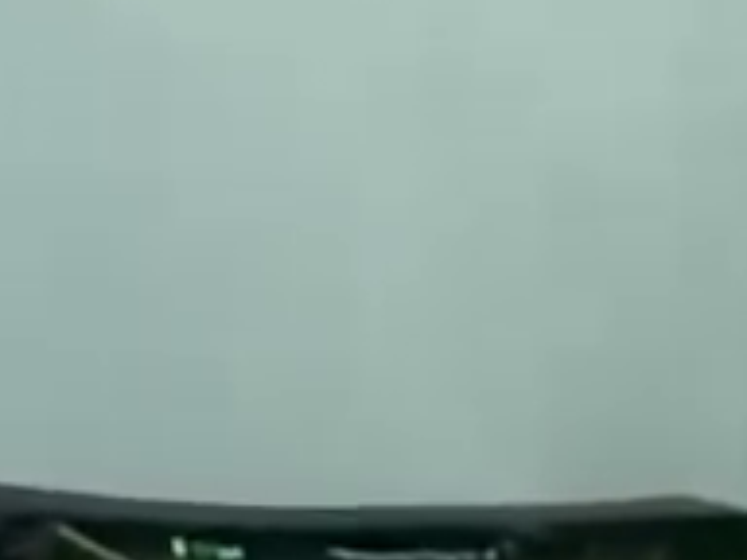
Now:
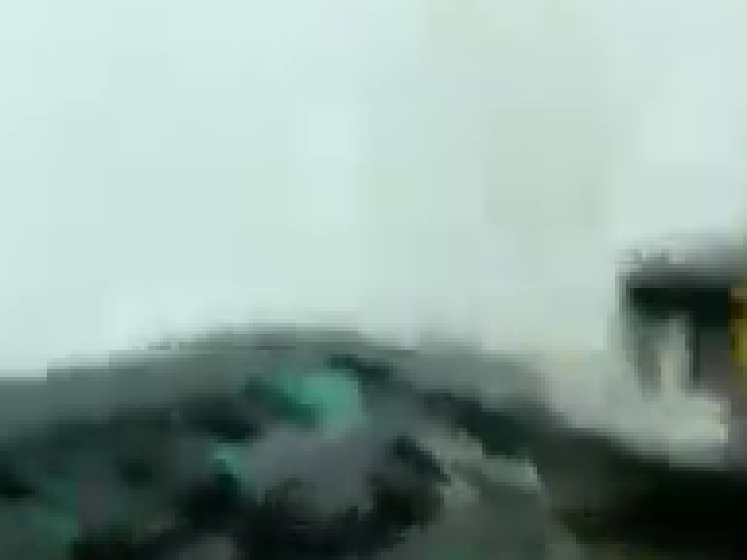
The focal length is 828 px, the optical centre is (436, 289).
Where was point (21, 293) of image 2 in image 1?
[490, 439]
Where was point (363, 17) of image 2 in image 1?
out of view
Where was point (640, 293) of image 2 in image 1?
out of view
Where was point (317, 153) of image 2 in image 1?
[726, 355]
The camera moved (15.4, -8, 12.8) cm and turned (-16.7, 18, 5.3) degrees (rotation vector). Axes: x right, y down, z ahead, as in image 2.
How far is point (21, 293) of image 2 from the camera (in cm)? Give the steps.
Same point in image 1: (490, 439)
Lens distortion: too large to triangulate
Depth by eye ≈ 62.0 cm
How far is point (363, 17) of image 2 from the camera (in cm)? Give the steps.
Same point in image 1: out of view, so can't triangulate
Depth by eye ≈ 84.6 cm
